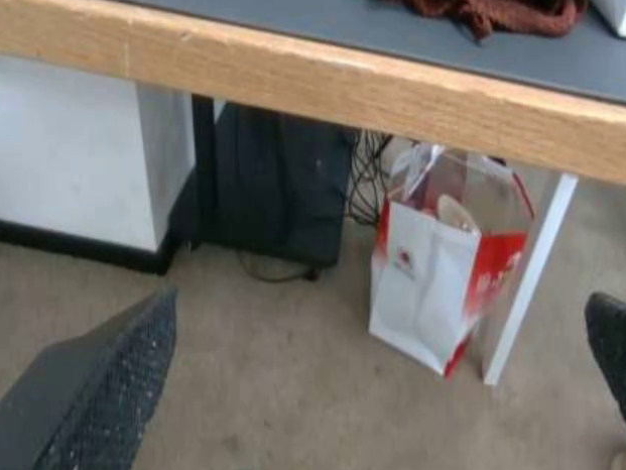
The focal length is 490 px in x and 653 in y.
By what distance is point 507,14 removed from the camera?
246 mm

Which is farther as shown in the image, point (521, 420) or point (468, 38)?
point (521, 420)

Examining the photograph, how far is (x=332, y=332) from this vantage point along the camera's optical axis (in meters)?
1.13

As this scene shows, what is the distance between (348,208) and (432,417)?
20.55 inches

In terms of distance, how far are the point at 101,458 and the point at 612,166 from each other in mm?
215

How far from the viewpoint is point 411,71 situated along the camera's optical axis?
21.3cm

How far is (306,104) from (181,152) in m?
1.10

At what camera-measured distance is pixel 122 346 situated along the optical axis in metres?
0.10

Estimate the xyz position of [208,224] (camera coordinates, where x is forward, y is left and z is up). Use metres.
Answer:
(1.244, 0.258, 0.017)

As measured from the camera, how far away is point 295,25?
0.23 meters

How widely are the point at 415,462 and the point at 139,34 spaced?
867mm

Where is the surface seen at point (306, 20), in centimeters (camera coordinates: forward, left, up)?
(23.3, 0.2, 7.4)

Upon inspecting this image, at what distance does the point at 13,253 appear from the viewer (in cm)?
121.8

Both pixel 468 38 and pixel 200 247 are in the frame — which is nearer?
pixel 468 38

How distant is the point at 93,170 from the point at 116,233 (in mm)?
129

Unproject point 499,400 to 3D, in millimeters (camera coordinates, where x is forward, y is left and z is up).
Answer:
(1037, -409, -273)

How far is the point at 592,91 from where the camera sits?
0.21 meters

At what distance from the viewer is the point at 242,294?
3.893 feet

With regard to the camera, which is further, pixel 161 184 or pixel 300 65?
pixel 161 184

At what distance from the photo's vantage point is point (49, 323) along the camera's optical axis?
3.589ft

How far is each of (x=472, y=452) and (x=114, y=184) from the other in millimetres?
882
